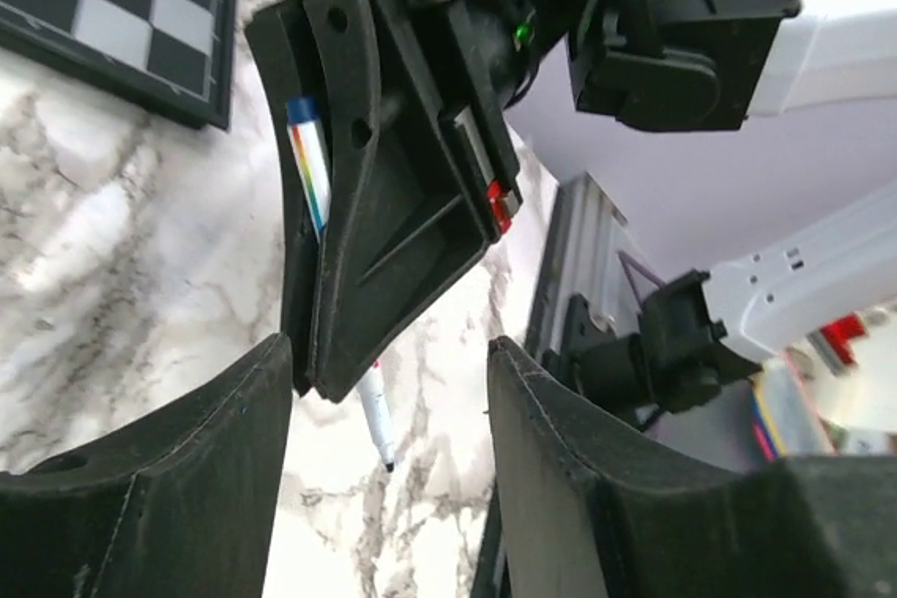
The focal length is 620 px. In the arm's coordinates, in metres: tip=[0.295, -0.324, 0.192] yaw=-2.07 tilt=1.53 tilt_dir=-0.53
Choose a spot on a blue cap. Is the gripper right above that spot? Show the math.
Blue cap: at (303, 109)
Where the gripper would land: (121, 507)
Gap right in the image ~ -0.026 m (measured parallel to the ground, though from here the point appears right of the landing spot)
Gap up in the image ~ 0.085 m
Image right, in the arm's axes = (cos(yaw), sin(yaw)) = (cos(-2.07), sin(-2.07)) = (-0.479, -0.878)
Image up, in the arm's axes = (-sin(yaw), cos(yaw)) = (0.878, -0.479)
Move = gap right * image right + gap up * image up = -0.026 * (-0.479, -0.878) + 0.085 * (0.878, -0.479) = (0.087, -0.018) m
New position = tip + move = (0.295, -0.324) + (0.087, -0.018) = (0.382, -0.342) m
Distance to move = sqrt(0.087**2 + (-0.018)**2) = 0.089 m
Lined up (within 0.02 m)? 0.089 >= 0.02, so no
